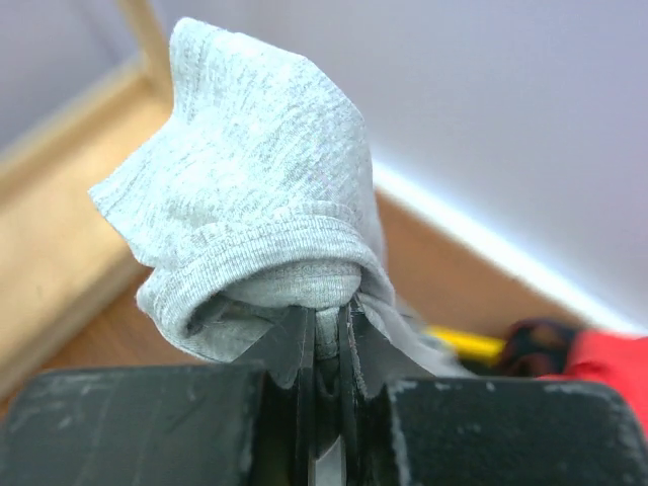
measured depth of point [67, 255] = 0.522 m
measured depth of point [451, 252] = 0.525 m
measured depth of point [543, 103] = 0.349 m
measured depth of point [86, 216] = 0.546 m
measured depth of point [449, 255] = 0.522 m
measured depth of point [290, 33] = 0.497 m
